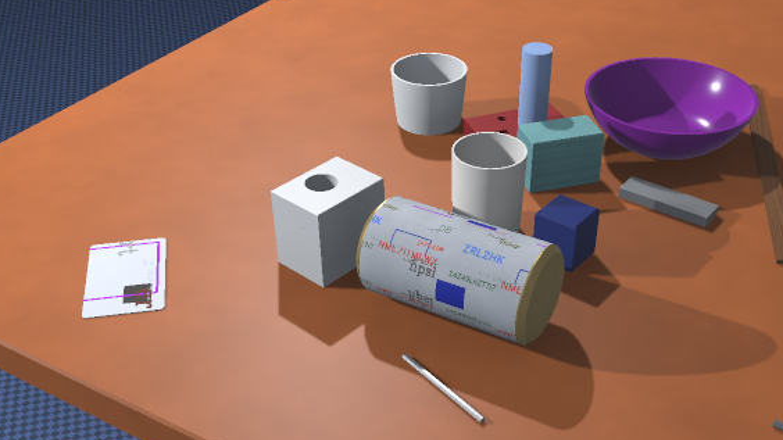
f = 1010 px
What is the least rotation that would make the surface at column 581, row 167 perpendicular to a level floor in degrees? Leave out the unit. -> 0
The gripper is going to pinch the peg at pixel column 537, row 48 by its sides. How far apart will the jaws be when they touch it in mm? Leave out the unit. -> 24
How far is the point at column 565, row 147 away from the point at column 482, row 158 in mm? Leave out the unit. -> 74
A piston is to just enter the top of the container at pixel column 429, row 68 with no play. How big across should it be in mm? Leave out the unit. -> 61
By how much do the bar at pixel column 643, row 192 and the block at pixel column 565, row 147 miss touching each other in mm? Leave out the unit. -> 22
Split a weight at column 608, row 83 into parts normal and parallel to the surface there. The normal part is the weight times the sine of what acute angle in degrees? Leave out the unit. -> 28
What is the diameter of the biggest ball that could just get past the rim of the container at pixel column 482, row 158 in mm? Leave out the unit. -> 50
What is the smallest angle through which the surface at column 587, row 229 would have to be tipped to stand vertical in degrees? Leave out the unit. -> 1
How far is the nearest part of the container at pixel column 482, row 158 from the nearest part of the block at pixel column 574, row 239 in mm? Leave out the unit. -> 20
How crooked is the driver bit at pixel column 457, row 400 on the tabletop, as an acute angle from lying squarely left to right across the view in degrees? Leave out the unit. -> 52
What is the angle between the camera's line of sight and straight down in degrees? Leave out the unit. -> 57
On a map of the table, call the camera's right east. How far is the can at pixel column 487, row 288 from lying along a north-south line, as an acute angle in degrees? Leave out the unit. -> 58
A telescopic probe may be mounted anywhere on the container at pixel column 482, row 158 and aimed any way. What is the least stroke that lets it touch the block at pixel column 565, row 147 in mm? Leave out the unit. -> 35
